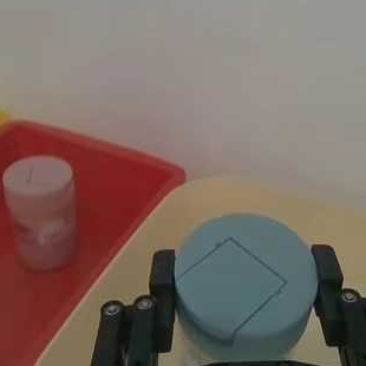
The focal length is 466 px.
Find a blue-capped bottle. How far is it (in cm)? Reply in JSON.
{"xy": [238, 291], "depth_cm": 15.1}
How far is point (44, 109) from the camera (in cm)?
50.8
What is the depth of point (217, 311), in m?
0.147
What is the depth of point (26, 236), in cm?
34.8
